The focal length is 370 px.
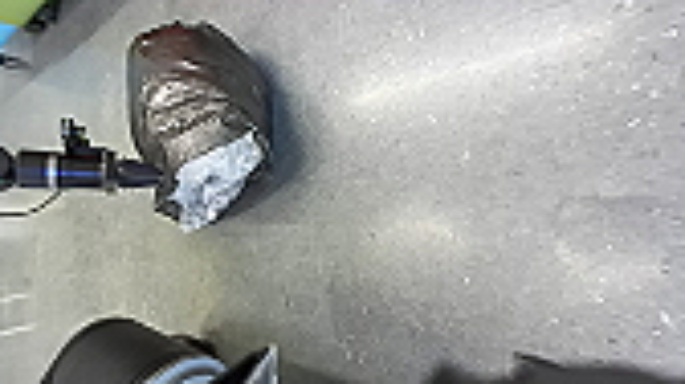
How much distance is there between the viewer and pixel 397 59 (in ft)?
1.806

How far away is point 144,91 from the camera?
1.873 ft

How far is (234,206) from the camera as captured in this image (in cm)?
74.8

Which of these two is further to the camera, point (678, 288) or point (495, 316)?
point (495, 316)

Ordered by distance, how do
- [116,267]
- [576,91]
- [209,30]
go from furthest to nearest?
[116,267] > [209,30] > [576,91]

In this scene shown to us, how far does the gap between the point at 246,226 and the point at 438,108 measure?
0.428 metres

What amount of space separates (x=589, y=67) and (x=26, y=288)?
6.531 ft

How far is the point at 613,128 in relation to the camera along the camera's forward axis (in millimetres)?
399

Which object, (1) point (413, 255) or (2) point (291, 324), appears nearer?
(1) point (413, 255)

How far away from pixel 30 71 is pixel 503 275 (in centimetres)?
194.6

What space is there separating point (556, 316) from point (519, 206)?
133 millimetres

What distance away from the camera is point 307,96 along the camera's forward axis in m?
0.642

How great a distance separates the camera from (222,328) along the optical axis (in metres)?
0.764

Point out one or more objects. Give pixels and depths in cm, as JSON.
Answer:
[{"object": "trash bag", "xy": [205, 87], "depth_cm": 55.7}]

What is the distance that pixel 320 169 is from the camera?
62.3 cm

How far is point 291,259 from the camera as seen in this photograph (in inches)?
25.80

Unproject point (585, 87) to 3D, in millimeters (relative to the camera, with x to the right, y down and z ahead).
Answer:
(276, -118, 416)

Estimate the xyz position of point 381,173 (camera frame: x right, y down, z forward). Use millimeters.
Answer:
(60, -28, 559)
